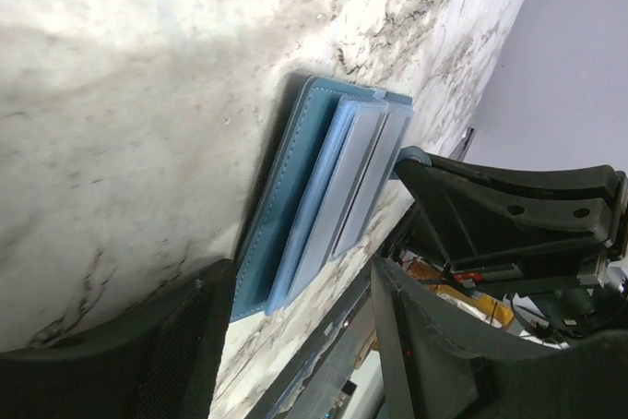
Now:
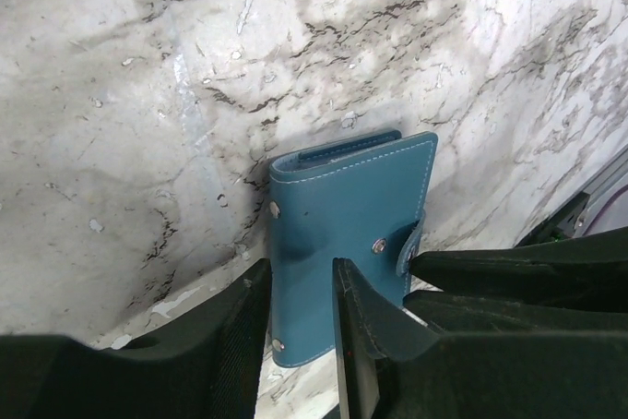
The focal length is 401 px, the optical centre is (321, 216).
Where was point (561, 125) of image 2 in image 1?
[441, 122]
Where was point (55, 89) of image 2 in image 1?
[287, 27]
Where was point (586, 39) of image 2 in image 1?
[465, 59]
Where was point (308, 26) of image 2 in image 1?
[386, 15]
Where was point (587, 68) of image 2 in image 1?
[460, 82]
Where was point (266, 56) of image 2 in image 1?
[365, 32]
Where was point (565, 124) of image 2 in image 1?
[443, 121]
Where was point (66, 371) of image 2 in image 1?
on the gripper
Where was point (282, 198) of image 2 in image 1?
moved
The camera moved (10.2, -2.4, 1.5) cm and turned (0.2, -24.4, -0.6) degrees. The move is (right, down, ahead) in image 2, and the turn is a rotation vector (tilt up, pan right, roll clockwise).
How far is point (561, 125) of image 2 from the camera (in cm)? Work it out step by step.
Match in image 1: (441, 122)
Lens distortion: small
With the camera's turn undone = (441, 122) rotated by (-0.2, 24.4, 0.6) degrees = (671, 101)
Disparity in x = 671 - 561 = 110 px
Pixels from centre = 671 - 321 = 350 px
Depth = (focal length · move right - pixels from centre · move ahead) / disparity = (401 · 10.2 - 350 · 1.5) / 110 = (4090.2 - 525) / 110 = 3565.2 / 110 = 32.4 cm
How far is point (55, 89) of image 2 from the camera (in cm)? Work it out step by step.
Match in image 1: (287, 27)
Lens distortion: small
With the camera's turn undone = (287, 27) rotated by (-0.2, 24.4, 0.6) degrees = (466, 18)
Disparity in x = 466 - 55 = 411 px
Pixels from centre = 466 - 321 = 145 px
Depth = (focal length · move right - pixels from centre · move ahead) / disparity = (401 · 10.2 - 145 · 1.5) / 411 = (4090.2 - 217.5) / 411 = 3872.7 / 411 = 9.4 cm
